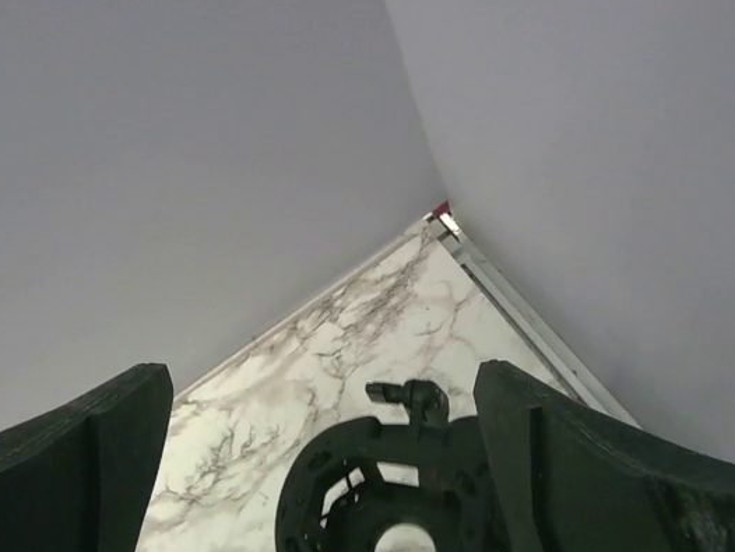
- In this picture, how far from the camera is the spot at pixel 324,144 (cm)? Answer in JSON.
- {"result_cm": 50.7}
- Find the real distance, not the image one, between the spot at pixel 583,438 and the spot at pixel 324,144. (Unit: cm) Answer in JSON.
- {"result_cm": 44.9}
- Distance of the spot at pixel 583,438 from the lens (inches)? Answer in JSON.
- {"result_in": 3.5}
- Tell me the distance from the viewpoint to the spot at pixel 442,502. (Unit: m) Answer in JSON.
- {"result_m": 0.247}
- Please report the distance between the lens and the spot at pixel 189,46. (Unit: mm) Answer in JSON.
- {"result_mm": 381}
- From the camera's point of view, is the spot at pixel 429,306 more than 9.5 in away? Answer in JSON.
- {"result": true}
